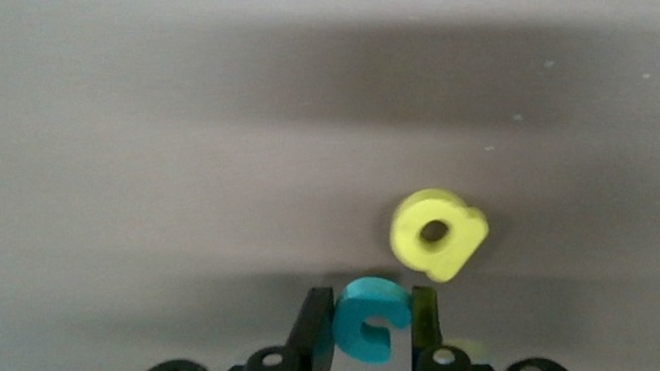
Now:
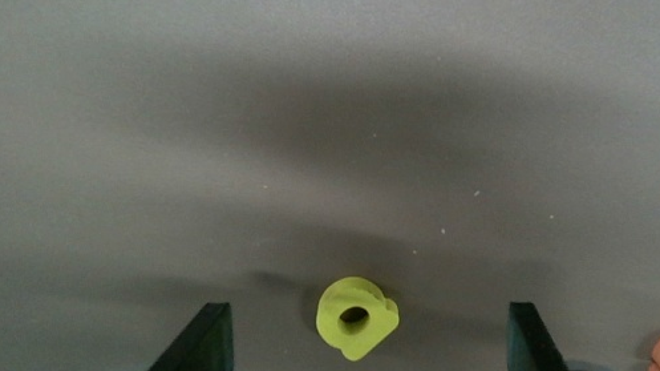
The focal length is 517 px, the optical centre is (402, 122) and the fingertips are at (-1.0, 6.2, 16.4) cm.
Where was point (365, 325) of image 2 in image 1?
[449, 240]
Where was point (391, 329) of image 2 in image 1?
[479, 240]
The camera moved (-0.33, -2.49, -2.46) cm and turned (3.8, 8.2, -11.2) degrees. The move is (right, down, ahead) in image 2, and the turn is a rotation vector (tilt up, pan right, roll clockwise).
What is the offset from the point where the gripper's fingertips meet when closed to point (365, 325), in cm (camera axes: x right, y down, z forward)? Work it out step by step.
In image 1: (449, 240)
Lens distortion: small
Corrected for the turn = (449, 240) rotated by (-3.8, -8.2, 11.2) degrees = (348, 276)
Disparity in y = 276 − 325 = -49 px
Pixels from centre = 276 − 122 = 154 px
Depth = (focal length × move down − pixels from centre × move ahead) ÷ disparity = (517 × (-2.49) − 154 × (-2.46)) ÷ (-49) = (-1287.33 − (-378.84)) ÷ (-49) = -908.49 ÷ (-49) = 18.5 cm
Right of the camera = (x − centre x) × depth ÷ focal length = (365 − 402) × 18.5 ÷ 517 = -1.3 cm
Down from the camera = (y − centre y) × depth ÷ focal length = (325 − 122) × 18.5 ÷ 517 = 7.3 cm
Offset = (right, down, depth) − fingertips = (-1.3, 7.3, 18.5) − (-1.0, 6.2, 16.4) = (-0.3, 1.1, 2.1) cm
Would the fingertips close on that exact spot? no
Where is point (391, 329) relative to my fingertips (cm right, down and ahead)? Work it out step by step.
In image 1: (479, 240)
Lens distortion: small
Corrected for the turn = (479, 240) rotated by (-3.8, -8.2, 11.2) degrees = (378, 281)
Disparity in y = 281 − 329 = -48 px
Pixels from centre = 281 − 122 = 159 px
Depth = (focal length × move down − pixels from centre × move ahead) ÷ disparity = (517 × (-2.49) − 159 × (-2.46)) ÷ (-48) = (-1287.33 − (-391.14)) ÷ (-48) = -896.19 ÷ (-48) = 18.7 cm
Right of the camera = (x − centre x) × depth ÷ focal length = (391 − 402) × 18.7 ÷ 517 = -0.4 cm
Down from the camera = (y − centre y) × depth ÷ focal length = (329 − 122) × 18.7 ÷ 517 = 7.5 cm
Offset = (right, down, depth) − fingertips = (-0.4, 7.5, 18.7) − (-1.0, 6.2, 16.4) = (0.6, 1.3, 2.3) cm
Would the fingertips close on that exact spot? no
